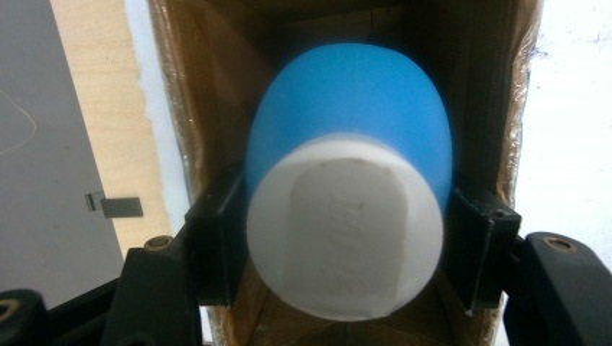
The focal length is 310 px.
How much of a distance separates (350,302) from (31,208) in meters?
1.564

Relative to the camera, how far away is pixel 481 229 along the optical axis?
0.073 metres

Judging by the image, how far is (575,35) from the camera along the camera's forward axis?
213 millimetres

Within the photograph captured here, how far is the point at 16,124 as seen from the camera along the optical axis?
3.642 ft

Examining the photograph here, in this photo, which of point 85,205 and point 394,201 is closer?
point 394,201

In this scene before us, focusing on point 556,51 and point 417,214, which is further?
point 556,51

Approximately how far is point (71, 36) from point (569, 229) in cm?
45.9

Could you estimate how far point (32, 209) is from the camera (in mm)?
1203

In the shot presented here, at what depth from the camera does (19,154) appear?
1.143m

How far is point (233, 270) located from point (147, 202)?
0.284 metres

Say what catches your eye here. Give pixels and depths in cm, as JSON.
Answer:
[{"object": "white cap", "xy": [347, 216], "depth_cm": 6.7}]

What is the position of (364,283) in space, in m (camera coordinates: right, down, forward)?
(0.013, 0.025, 0.071)

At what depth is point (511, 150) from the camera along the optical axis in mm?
90

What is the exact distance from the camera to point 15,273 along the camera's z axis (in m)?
1.314

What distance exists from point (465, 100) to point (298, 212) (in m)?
0.084

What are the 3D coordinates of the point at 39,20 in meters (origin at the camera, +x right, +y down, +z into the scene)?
(-0.857, -0.491, 1.002)

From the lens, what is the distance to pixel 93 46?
28.4 centimetres
